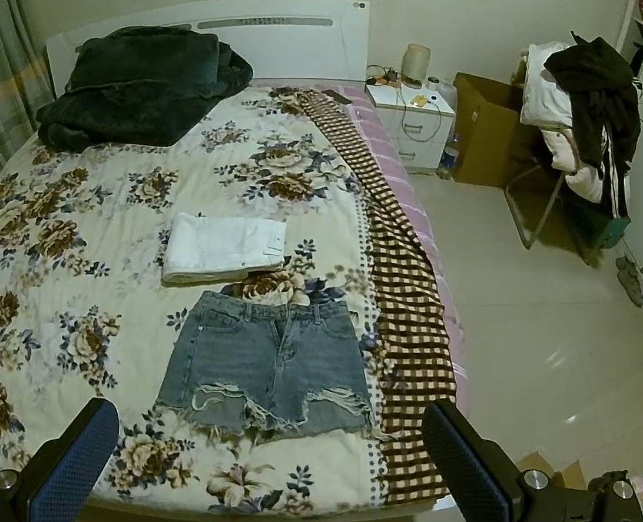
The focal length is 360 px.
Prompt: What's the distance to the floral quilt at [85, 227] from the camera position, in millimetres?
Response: Depth: 1084 millimetres.

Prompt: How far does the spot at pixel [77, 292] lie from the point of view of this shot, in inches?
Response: That's 36.2 inches.

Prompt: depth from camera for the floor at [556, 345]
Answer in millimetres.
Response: Looks like 1582 millimetres.

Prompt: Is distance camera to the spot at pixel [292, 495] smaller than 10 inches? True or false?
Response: False

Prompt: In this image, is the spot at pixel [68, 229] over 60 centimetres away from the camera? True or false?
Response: True

